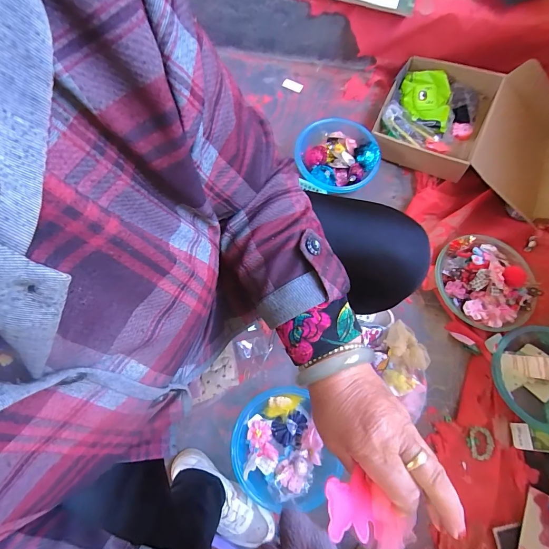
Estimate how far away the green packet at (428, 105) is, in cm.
89.5
